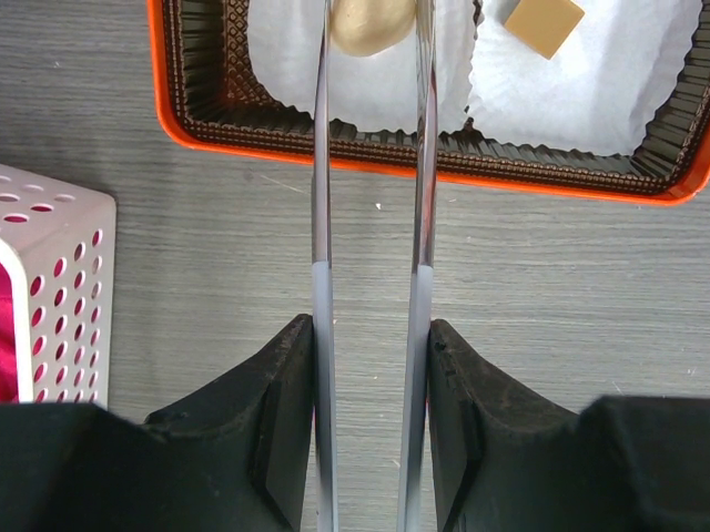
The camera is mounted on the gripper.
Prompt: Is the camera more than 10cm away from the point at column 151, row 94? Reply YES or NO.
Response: YES

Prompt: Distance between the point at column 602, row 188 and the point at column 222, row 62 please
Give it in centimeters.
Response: 16.4

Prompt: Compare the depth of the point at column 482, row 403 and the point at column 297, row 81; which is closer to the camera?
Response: point at column 482, row 403

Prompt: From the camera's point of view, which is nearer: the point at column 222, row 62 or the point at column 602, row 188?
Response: point at column 602, row 188

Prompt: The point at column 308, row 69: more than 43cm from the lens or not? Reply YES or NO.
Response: NO

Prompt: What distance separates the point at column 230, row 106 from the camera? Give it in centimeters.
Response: 20.5

